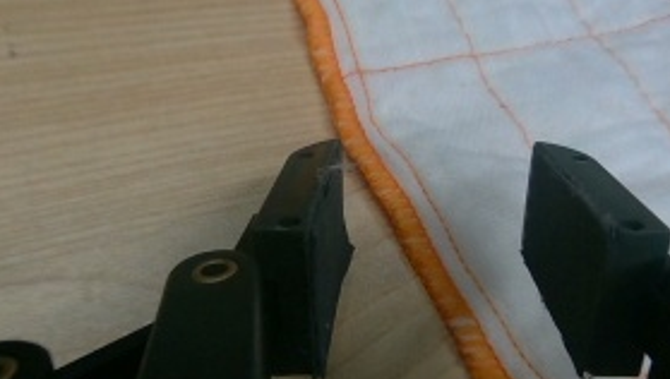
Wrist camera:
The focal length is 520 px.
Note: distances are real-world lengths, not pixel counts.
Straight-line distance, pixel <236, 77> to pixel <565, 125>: 9 centimeters.
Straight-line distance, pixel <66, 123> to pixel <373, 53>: 8 centimeters.
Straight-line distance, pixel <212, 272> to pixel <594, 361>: 6 centimeters.
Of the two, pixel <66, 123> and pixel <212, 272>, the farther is pixel <66, 123>.
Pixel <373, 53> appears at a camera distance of 15 centimeters.
